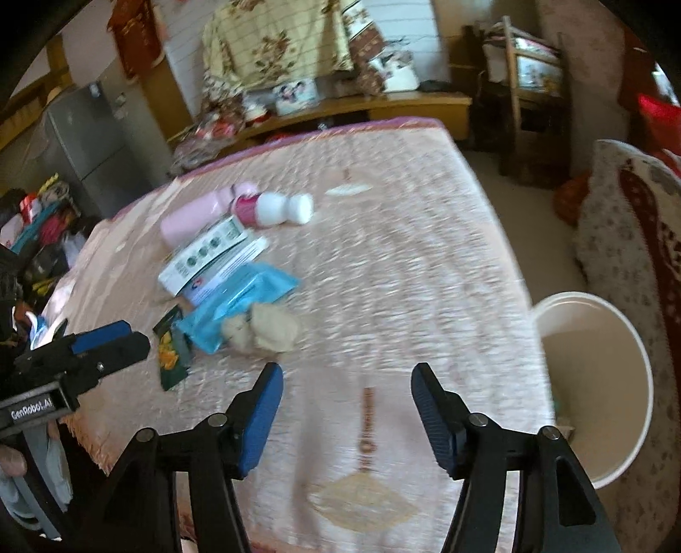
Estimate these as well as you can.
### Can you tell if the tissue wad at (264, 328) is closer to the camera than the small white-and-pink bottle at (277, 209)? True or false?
true

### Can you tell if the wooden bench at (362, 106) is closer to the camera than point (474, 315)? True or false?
false

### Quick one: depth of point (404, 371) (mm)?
186

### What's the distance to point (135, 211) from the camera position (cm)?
65

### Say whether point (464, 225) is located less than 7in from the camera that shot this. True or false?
false

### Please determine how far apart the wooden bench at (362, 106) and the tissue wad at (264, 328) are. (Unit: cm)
138

